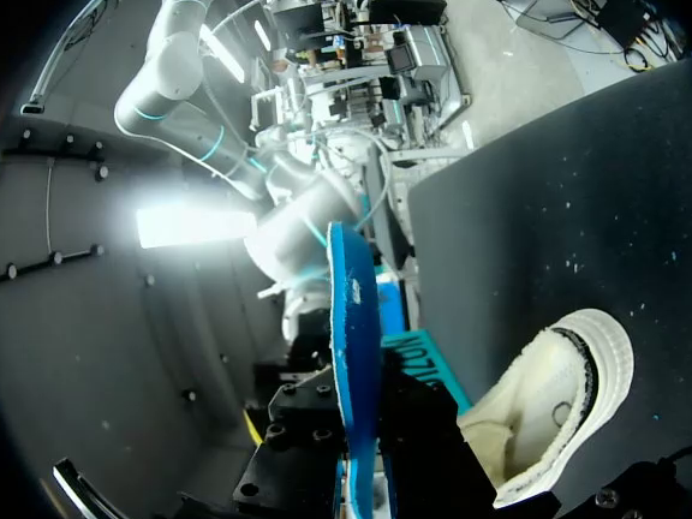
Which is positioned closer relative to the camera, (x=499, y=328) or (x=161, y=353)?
(x=499, y=328)

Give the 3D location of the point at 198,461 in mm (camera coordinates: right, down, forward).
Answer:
(-1832, 2327, 1888)

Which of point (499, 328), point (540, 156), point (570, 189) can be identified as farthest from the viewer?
point (499, 328)

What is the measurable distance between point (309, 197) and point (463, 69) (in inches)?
66.93

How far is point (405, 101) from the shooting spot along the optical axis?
6.294 feet

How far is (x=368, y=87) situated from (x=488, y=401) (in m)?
4.190

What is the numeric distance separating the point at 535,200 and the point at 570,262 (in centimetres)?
6.0

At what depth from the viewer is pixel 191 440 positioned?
6.451 feet

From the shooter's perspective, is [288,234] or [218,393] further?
[218,393]

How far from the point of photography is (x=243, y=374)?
3.638 meters

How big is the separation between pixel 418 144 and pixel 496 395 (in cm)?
299.5

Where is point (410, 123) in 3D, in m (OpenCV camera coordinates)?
(0.770, -1.734, 2.794)

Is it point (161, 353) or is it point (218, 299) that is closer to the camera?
point (161, 353)

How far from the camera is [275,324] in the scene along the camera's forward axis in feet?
17.155

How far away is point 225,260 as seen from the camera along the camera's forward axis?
12.389 feet

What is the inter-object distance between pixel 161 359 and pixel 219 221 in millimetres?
1627

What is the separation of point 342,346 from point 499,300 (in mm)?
244

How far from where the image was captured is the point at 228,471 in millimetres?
1938

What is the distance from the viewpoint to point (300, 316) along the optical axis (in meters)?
0.287

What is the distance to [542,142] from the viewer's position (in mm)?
130

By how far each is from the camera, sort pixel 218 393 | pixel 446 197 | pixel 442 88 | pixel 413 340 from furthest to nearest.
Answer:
pixel 218 393
pixel 442 88
pixel 413 340
pixel 446 197

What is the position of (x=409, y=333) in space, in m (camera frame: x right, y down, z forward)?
(0.178, 0.209, 0.683)

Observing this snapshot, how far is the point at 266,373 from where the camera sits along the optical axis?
0.208 meters
